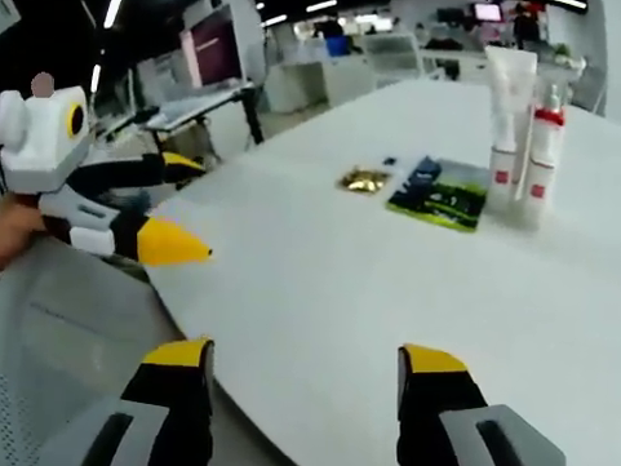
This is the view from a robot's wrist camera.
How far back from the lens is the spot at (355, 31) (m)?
3.767 metres
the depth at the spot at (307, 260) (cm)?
28.0 centimetres
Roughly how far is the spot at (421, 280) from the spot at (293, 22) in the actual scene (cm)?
521.2 centimetres
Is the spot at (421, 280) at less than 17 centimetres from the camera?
No
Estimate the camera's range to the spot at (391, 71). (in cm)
171.0 centimetres
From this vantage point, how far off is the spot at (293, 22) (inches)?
149.6 inches
